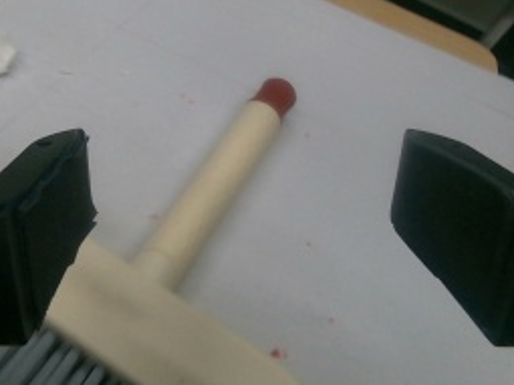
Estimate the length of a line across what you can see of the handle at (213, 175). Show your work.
True span ≈ 2.4 cm
Endpoints: (199, 166), (239, 193)
Apparent span = sqrt((239 - 199)^2 + (193 - 166)^2) = 48 px
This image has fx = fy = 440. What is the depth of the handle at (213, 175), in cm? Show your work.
Distance = focal length * true span / apparent span = 440 * 2.4 / 48 = 22.0 cm
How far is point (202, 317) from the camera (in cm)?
15.2
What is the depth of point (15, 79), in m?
0.231
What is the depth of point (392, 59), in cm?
33.7
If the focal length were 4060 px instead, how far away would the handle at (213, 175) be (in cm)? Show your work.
Distance = focal length * true span / apparent span = 4060 * 2.4 / 48 = 203.0 cm
